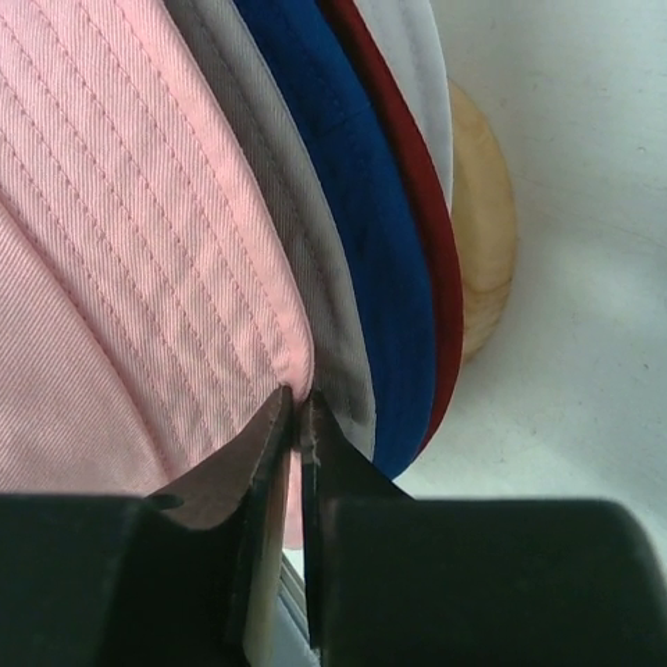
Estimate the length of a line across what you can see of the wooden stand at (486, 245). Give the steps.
True span ≈ 9.2 cm
Edges: (475, 103), (493, 331)
Apparent span = √((493 - 475)² + (331 - 103)²) = 229 px
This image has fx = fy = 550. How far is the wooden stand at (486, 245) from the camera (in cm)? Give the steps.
Distance = focal length × true span / apparent span = 550 × 9.2 / 229 = 22.1 cm
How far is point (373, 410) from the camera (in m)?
0.147
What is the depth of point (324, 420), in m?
0.117
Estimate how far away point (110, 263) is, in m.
0.148
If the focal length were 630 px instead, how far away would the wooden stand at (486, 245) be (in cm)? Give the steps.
Distance = focal length × true span / apparent span = 630 × 9.2 / 229 = 25.3 cm
